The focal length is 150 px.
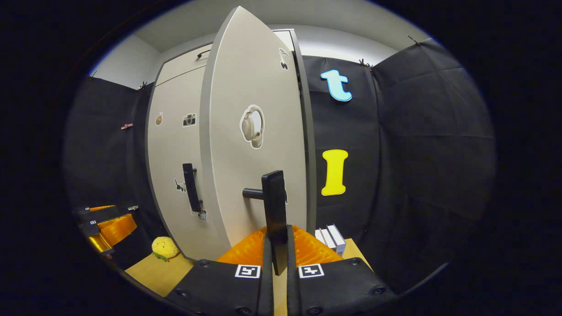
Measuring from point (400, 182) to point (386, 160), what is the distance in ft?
0.676

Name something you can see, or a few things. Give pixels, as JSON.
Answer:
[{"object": "yellow plush toy", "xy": [164, 247]}]

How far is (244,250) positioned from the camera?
3.63 inches

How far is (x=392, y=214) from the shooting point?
2.203 ft

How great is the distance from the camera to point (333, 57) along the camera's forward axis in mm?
847

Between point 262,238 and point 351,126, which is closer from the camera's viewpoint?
point 262,238

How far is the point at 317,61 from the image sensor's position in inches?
32.65

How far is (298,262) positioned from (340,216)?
954 millimetres

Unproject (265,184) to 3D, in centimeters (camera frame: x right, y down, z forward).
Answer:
(-1.3, 2.5, 11.6)

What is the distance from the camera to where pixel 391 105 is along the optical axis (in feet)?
2.285

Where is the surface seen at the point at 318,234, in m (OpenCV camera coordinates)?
(0.140, 0.316, 0.455)

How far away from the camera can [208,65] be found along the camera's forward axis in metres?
0.103

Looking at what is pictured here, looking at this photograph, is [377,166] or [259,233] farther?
[377,166]

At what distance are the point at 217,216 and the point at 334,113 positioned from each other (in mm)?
906

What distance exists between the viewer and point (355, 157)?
33.59 inches

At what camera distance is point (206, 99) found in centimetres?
10.7

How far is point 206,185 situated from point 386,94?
3.738ft

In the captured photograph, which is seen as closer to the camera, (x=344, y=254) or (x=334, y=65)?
(x=344, y=254)
